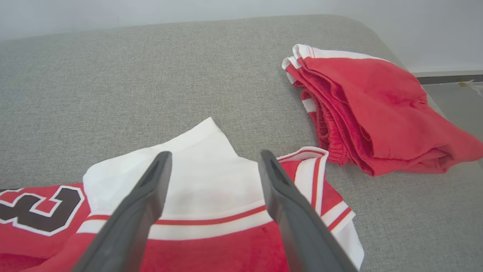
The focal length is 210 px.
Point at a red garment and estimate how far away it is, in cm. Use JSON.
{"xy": [381, 131], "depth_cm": 17.3}
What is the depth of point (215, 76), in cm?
26.2
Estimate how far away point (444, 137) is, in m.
0.173
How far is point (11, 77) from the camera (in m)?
0.263
